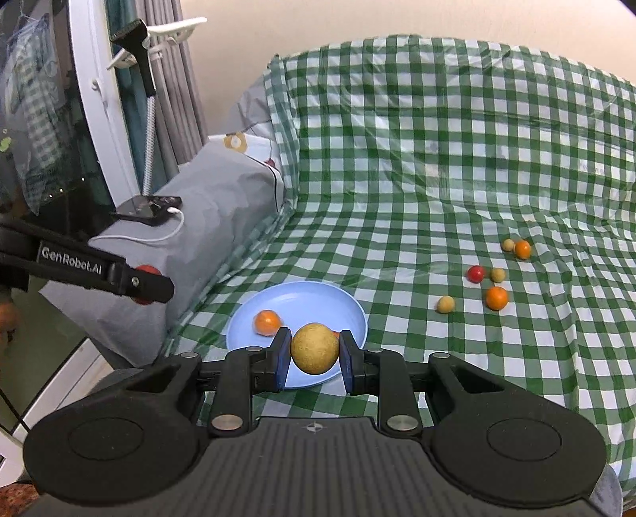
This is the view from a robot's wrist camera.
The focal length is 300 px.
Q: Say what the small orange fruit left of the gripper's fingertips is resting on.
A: The small orange fruit is on a light blue plate.
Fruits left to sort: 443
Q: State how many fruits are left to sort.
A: There are 443 fruits left to sort.
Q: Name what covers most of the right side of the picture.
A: It is a green and white checked cloth.
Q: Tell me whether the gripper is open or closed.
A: The gripper is closed around a round tan fruit.
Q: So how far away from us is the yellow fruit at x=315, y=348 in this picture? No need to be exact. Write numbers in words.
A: Thirteen centimetres.
